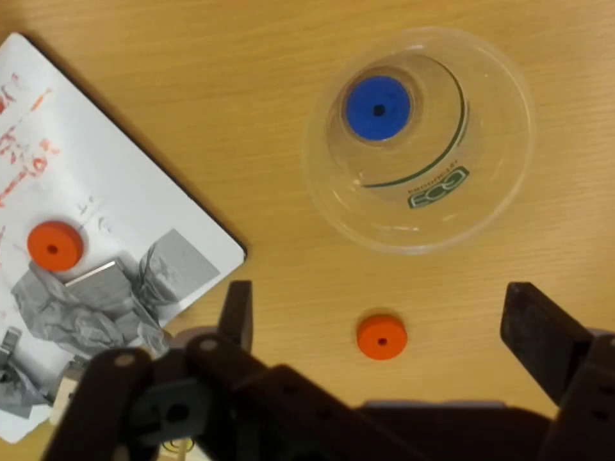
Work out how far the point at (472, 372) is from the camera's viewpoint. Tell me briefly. The depth of the point at (472, 372) is 38.1 cm.
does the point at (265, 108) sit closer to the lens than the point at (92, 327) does yes
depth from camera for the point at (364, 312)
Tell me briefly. Relative to the camera, the point at (364, 312) sits at a depth of 35.9 cm.
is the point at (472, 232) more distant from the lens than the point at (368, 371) no
